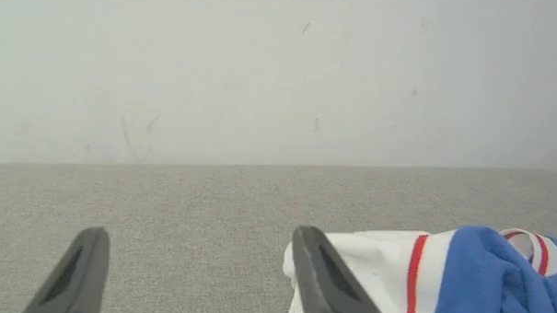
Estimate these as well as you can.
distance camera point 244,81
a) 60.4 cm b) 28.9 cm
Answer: a)
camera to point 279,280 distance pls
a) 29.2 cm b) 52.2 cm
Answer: a)
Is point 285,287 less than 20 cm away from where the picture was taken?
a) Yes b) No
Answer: b)
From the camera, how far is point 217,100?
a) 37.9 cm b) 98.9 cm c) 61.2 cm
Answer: c)
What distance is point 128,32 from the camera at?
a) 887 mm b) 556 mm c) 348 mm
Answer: b)
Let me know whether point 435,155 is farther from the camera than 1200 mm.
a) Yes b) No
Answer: b)
